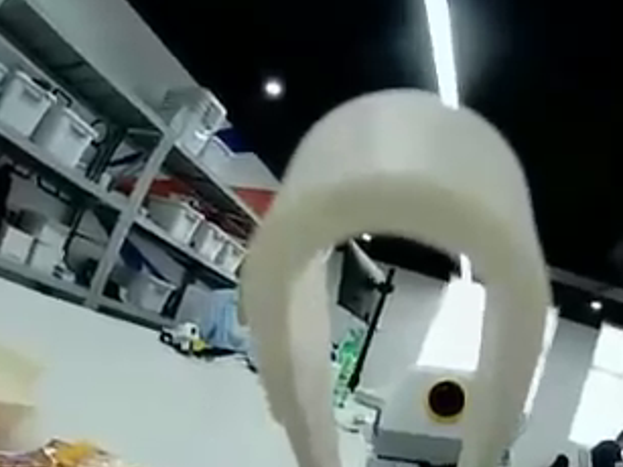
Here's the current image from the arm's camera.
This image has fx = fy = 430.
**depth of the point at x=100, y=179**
261 centimeters

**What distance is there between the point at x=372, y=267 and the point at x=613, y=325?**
422 centimeters

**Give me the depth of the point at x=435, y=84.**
286 centimeters

